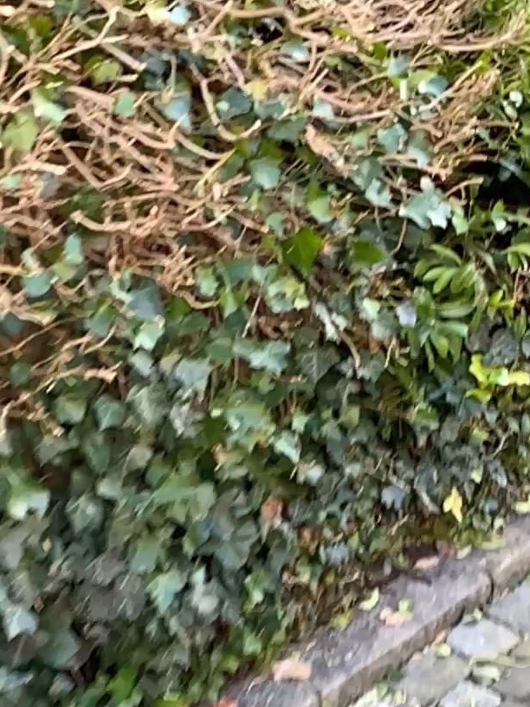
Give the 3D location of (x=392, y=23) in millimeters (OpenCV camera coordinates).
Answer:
(251, -647, 2750)

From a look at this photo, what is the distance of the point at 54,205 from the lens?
6.81 ft

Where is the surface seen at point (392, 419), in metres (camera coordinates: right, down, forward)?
(0.26, 0.14, 2.81)

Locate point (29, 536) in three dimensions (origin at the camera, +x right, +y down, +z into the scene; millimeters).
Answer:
(-370, 288, 2146)

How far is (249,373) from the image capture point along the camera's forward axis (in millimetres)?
2450

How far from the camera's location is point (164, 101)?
2.37 m

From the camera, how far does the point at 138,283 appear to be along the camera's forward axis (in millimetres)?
2240

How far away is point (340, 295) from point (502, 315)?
0.59 m

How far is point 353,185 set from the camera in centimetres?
256

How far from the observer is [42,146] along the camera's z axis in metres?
2.05

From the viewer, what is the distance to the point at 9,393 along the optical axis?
2.17 metres

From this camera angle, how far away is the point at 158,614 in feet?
7.86

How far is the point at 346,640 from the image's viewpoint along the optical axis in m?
2.73
